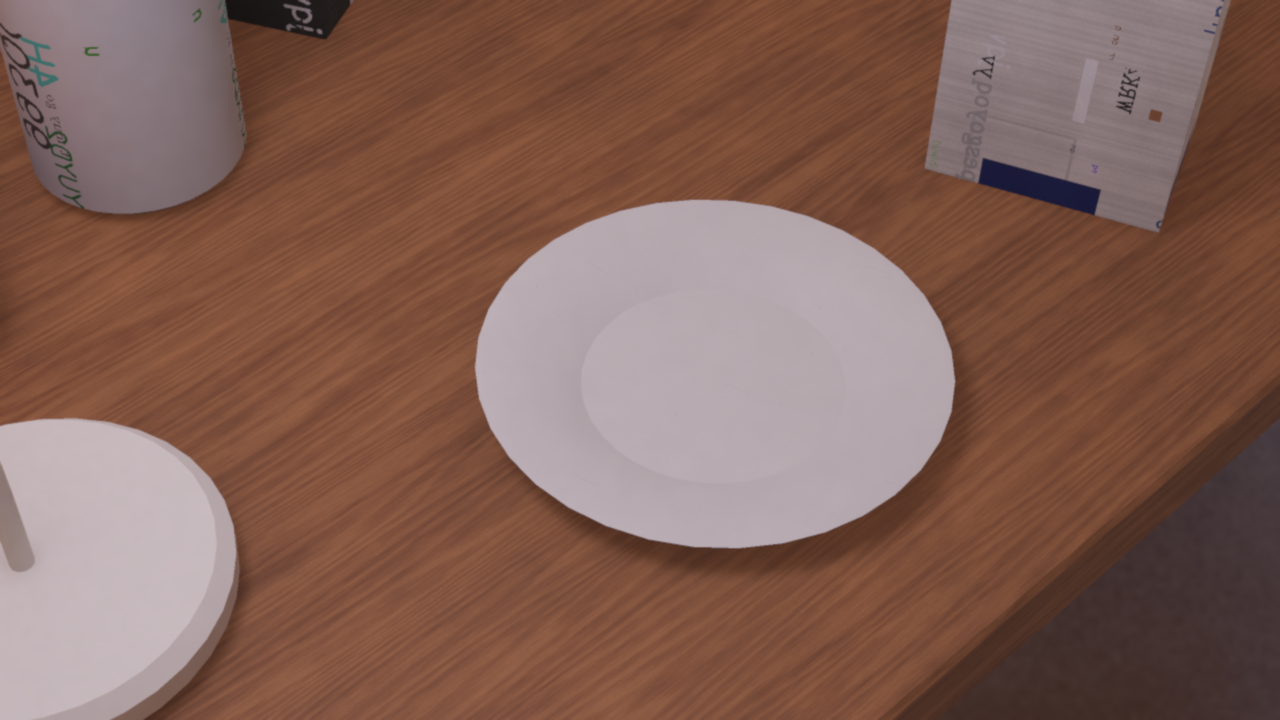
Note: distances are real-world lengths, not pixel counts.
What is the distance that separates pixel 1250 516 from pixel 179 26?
4.295 feet

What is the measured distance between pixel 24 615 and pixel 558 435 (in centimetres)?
16.8

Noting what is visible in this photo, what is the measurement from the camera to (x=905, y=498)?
0.619m

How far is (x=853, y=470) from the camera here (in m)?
0.612

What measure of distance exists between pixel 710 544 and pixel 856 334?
10.8cm

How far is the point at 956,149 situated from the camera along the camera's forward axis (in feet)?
2.347

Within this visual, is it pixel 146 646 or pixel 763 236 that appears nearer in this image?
pixel 146 646

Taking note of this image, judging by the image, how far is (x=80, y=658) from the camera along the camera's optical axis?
0.551 meters

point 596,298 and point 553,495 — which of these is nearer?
point 553,495

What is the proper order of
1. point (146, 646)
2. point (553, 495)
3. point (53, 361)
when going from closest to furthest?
1. point (146, 646)
2. point (553, 495)
3. point (53, 361)

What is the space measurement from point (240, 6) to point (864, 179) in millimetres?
256

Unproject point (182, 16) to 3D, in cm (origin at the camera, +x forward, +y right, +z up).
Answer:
(65.2, -15.1, 11.3)

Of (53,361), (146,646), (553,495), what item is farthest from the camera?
(53,361)

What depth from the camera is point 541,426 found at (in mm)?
622

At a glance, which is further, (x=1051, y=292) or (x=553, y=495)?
(x=1051, y=292)

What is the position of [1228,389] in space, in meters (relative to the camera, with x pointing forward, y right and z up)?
(0.654, 0.195, -0.010)

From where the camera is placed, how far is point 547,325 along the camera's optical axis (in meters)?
0.654

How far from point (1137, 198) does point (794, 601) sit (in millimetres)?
213

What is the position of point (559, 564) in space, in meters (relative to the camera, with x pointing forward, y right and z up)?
(0.599, -0.024, -0.062)

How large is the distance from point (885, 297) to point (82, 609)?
0.277 meters

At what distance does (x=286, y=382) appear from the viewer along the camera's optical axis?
649 mm

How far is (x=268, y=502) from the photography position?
0.614 meters

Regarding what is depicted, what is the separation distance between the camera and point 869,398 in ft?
2.092
